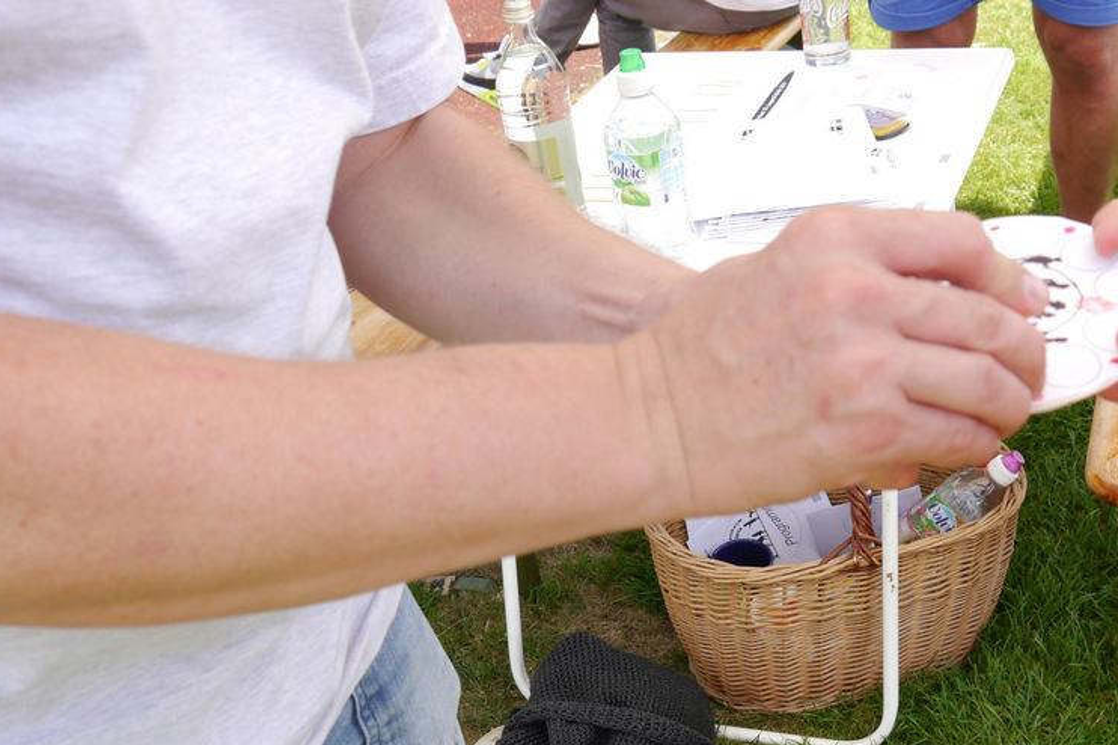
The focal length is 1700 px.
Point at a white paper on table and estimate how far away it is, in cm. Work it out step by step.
Pixel: (784, 168)
Endpoints: (687, 190), (874, 145)
Size in the image = √((874 - 687)² + (190 - 145)²) = 192 px
Physical size ≈ 21.1 cm
Distance = focal length × physical size / size in the image = 1700 × 21.1 / 192 = 186.8 cm
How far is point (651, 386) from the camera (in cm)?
93.8
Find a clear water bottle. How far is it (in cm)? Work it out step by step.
Pixel: (647, 162)
Endpoints: (627, 49), (665, 255)
Size in the image = √((665 - 627)² + (255 - 49)²) = 209 px
Physical size ≈ 22.6 cm
Distance = focal length × physical size / size in the image = 1700 × 22.6 / 209 = 183.8 cm
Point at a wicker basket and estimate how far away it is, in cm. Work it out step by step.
Pixel: (830, 613)
Endpoints: (681, 641), (1004, 576)
Size in the image = √((1004 - 681)² + (641 - 576)²) = 329 px
Physical size ≈ 39.2 cm
Distance = focal length × physical size / size in the image = 1700 × 39.2 / 329 = 202.6 cm
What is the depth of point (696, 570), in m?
1.978
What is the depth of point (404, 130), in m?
1.165
